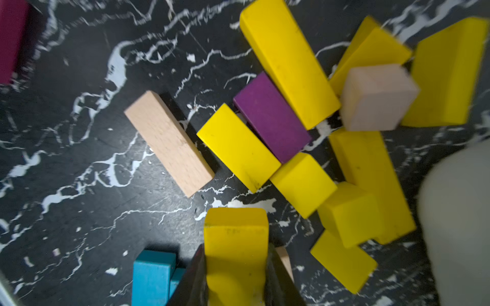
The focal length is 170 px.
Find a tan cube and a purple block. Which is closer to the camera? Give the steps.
Tan cube: at (376, 98), depth: about 10.1 cm
Purple block: at (270, 116), depth: about 12.3 cm
Comparison: 10.1 < 12.3
Answer: tan cube
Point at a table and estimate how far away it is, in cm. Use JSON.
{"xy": [106, 225], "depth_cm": 14.3}
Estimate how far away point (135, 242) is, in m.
0.145
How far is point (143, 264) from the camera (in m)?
0.132
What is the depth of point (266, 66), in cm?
12.5
